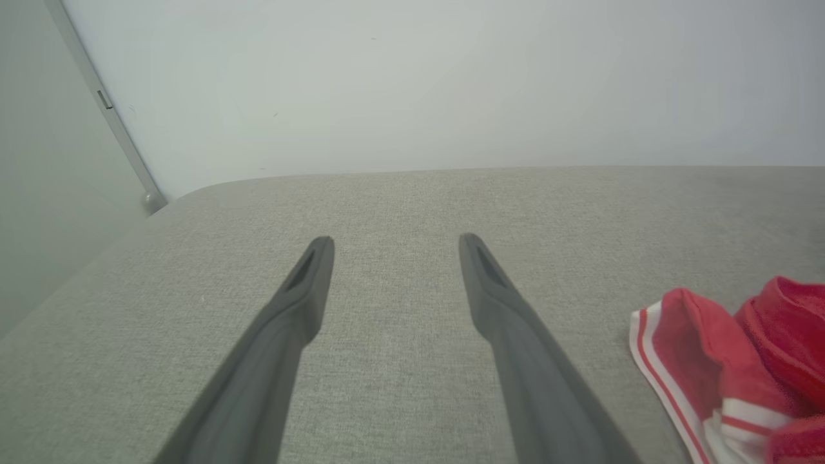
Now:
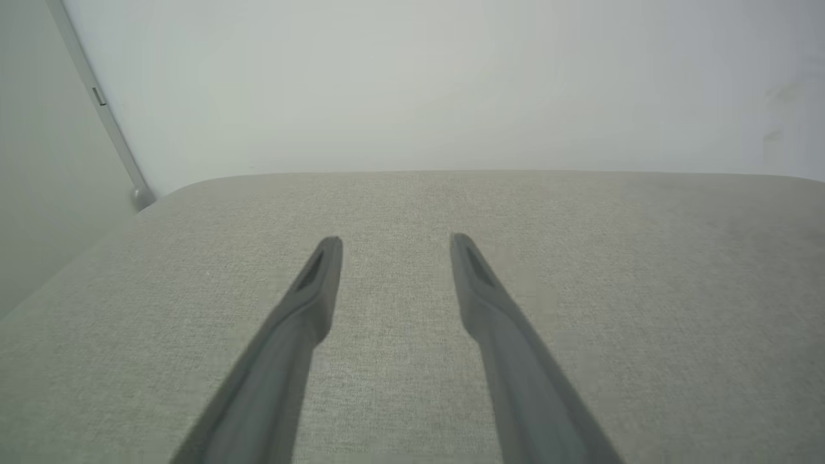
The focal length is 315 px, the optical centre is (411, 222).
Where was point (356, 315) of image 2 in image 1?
[369, 356]
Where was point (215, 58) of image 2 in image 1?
[219, 54]
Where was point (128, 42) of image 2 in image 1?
[130, 41]
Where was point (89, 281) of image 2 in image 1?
[80, 305]
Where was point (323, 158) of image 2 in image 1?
[335, 158]
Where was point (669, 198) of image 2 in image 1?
[732, 199]
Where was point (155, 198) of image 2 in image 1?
[166, 203]
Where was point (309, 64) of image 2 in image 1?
[317, 56]
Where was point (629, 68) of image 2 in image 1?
[673, 49]
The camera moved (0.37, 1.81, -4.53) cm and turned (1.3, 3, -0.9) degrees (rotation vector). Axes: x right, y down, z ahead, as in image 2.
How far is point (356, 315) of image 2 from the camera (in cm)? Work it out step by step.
Match in image 1: (369, 356)
Lens distortion: small
Corrected for the turn = (369, 356) rotated by (-1.3, -3, 0.9) degrees = (349, 365)
Disparity in y = 365 - 315 = 50 px
Pixels from centre = 365 - 222 = 143 px
Depth = (focal length * move down - pixels from centre * move ahead) / disparity = (315 * 1.81 - 143 * (-4.53)) / 50 = (570.15 - (-647.79)) / 50 = 1217.94 / 50 = 24.4 cm
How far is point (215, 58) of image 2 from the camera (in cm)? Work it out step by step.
Match in image 1: (219, 54)
Lens distortion: small
Corrected for the turn = (219, 54) rotated by (-1.3, -3, 0.9) degrees = (201, 54)
Disparity in x = 201 - 215 = -14 px
Pixels from centre = 201 - 411 = -210 px
Depth = (focal length * move right - pixels from centre * move ahead) / disparity = (315 * 0.37 - (-210) * (-4.53)) / (-14) = (116.55 - 951.3) / (-14) = -834.75 / (-14) = 59.6 cm
